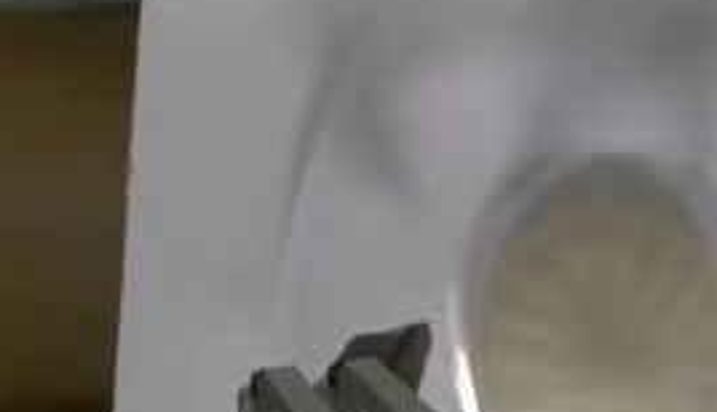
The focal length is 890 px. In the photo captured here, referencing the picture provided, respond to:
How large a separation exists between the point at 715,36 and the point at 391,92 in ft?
0.34

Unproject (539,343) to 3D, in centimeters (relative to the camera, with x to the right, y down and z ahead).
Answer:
(5.7, 4.4, 28.0)

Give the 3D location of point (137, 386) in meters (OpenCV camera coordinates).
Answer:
(-0.068, 0.058, 0.314)

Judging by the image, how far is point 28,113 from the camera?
46.65 inches

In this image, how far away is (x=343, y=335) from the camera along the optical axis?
0.29m

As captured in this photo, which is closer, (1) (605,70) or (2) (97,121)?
(1) (605,70)

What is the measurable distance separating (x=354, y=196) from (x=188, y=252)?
6.2cm

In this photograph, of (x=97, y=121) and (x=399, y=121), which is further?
(x=97, y=121)

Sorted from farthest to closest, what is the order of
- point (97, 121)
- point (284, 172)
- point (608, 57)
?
point (97, 121) > point (284, 172) > point (608, 57)

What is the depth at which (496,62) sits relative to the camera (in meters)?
0.27

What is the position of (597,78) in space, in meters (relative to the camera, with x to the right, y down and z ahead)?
(0.075, -0.040, 0.271)

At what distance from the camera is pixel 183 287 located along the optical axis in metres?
0.31

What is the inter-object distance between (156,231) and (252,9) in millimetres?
79

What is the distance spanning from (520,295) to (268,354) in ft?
0.28

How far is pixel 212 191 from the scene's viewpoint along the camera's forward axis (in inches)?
12.04

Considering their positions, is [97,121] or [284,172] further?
[97,121]

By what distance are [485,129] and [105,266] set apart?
38.11 inches

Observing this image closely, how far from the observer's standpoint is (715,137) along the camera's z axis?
0.876 feet

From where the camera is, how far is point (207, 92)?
0.999 ft

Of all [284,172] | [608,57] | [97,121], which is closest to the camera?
[608,57]

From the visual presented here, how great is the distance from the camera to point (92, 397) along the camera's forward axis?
119.8cm

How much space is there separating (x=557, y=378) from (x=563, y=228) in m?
0.05

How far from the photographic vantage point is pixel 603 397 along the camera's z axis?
27.9 centimetres
